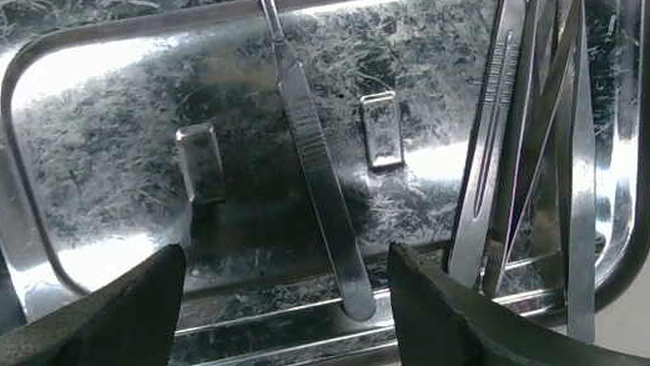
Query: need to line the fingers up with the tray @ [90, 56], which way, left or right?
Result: left
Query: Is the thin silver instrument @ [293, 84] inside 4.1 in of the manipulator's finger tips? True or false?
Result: true
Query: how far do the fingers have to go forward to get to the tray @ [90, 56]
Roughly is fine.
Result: 4 cm
